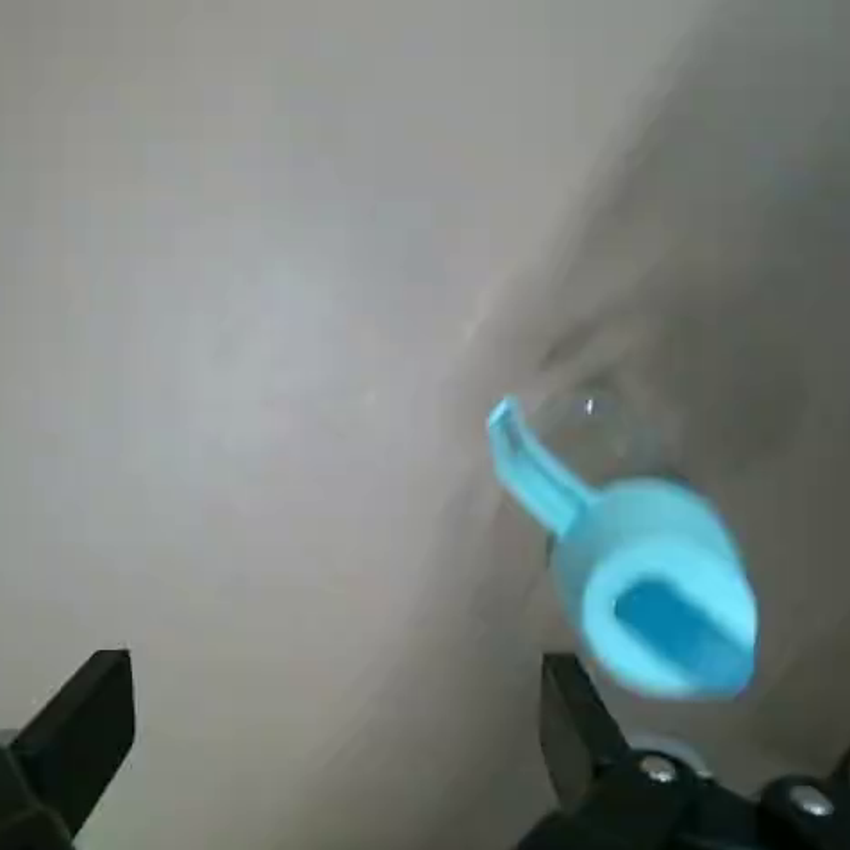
Question for the scene: gripper goes 4 centimeters ahead in its facing direction — is the light-blue cap @ column 650, row 604 still beyond it? True or false? True
L/R offset to the light-blue cap @ column 650, row 604 from the tips in cm? I'd say 10.7 centimeters right.
